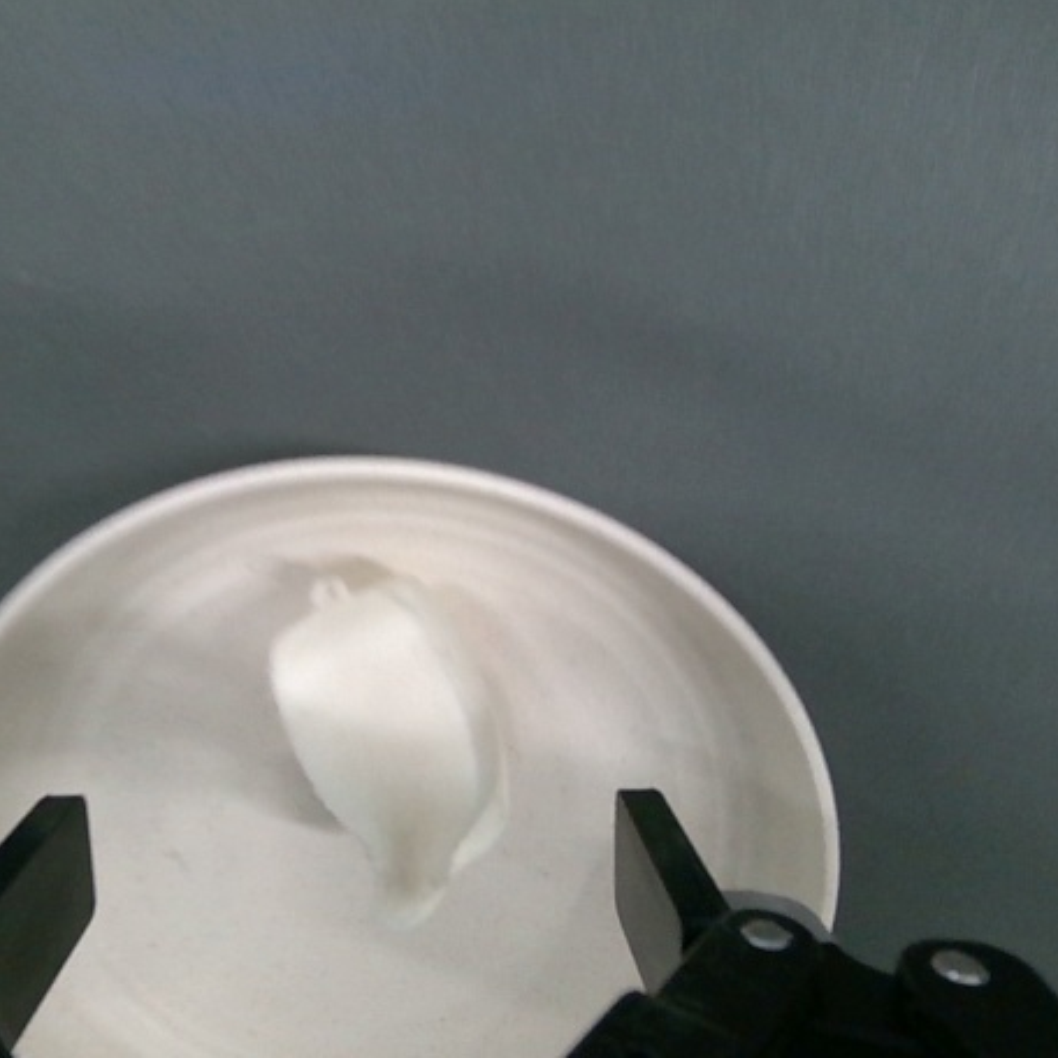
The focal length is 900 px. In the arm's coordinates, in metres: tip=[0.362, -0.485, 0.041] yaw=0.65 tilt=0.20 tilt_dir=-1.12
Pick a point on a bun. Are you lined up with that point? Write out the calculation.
Bun: pixel (386, 745)
Where the gripper would land: (372, 750)
Gap right in the picture ≈ 0.003 m
Gap up in the picture ≈ 0.000 m
Picture right, in the arm's axes = (cos(yaw), sin(yaw)) = (cos(0.65), sin(0.65)) = (0.796, 0.605)
Picture up, in the arm's axes = (-sin(yaw), cos(yaw)) = (-0.605, 0.796)
Move = gap right * picture right + gap up * picture up = 0.003 * (0.796, 0.605) + 0.000 * (-0.605, 0.796) = (0.002, 0.002) m
New position = tip + move = (0.362, -0.485) + (0.002, 0.002) = (0.364, -0.483) m
Length of the move = sqrt(0.002^2 + 0.002^2) = 0.003 m
Lined up (within 0.02 m)? 0.003 < 0.02, so yes
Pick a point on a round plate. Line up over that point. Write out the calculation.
Round plate: pixel (131, 618)
Where the gripper would land: (372, 750)
Gap right in the picture ≈ -0.051 m
Gap up in the picture ≈ 0.031 m
Picture right, in the arm's axes = (cos(yaw), sin(yaw)) = (cos(0.65), sin(0.65)) = (0.796, 0.605)
Picture up, in the arm's axes = (-sin(yaw), cos(yaw)) = (-0.605, 0.796)
Move = gap right * picture right + gap up * picture up = -0.051 * (0.796, 0.605) + 0.031 * (-0.605, 0.796) = (-0.059, -0.006) m
New position = tip + move = (0.362, -0.485) + (-0.059, -0.006) = (0.303, -0.491) m
Length of the move = sqrt((-0.059)^2 + (-0.006)^2) = 0.059 m
Lined up before the move (within 0.02 m)? 0.059 >= 0.02, so no
